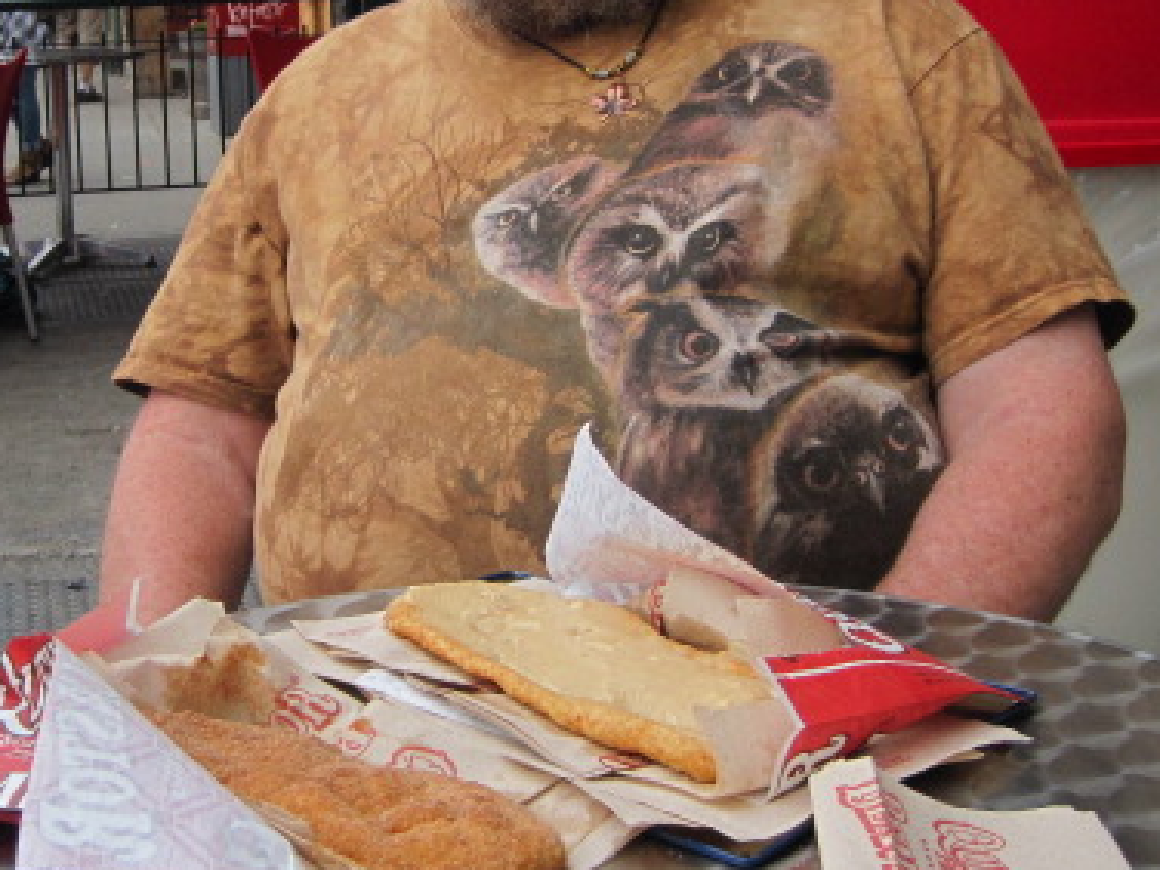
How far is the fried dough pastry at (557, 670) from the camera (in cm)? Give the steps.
Edge pixels: (387, 607), (715, 748)
Actual span: about 25.1 cm
Span in the image = sqrt((715 - 387)^2 + (748 - 607)^2) = 357 px
Focal length: about 1900 px
Depth = focal length * actual span / span in the image = 1900 * 25.1 / 357 = 133.6 cm
